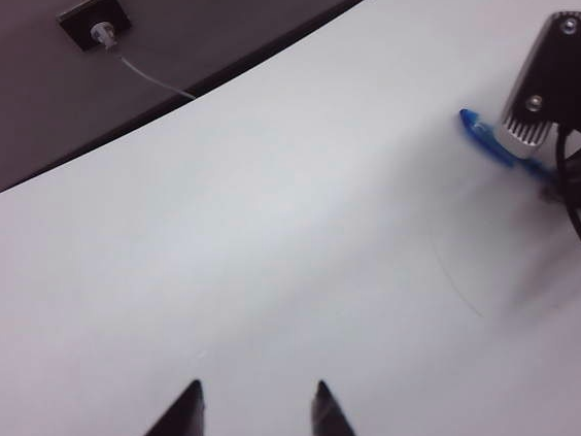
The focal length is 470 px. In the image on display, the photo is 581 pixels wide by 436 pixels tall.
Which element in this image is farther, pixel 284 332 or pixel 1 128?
pixel 1 128

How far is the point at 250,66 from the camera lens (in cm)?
104.7

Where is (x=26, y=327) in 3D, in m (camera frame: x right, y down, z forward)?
(-0.177, 0.073, 0.321)

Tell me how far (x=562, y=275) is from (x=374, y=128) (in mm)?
164

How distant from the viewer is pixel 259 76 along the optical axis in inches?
13.74

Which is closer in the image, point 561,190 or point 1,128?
point 561,190

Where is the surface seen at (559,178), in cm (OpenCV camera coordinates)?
(17.3, -2.5, 29.6)

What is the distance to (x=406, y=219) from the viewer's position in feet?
1.073

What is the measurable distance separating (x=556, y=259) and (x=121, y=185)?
1.013 feet

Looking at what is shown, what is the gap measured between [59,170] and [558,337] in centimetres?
36.4

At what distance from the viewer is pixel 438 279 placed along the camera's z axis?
12.54 inches

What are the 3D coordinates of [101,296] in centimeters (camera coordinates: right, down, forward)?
(-12.8, 5.3, 32.4)

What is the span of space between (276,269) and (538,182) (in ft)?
0.640

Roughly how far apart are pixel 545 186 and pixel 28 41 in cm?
69.8

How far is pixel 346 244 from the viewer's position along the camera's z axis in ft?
1.067

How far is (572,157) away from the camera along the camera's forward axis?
0.983ft

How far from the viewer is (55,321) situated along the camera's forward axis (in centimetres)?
32.2

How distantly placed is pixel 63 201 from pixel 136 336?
109 mm

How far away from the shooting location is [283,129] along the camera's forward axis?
342 mm

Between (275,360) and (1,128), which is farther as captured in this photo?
(1,128)

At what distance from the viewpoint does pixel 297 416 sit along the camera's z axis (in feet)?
1.001
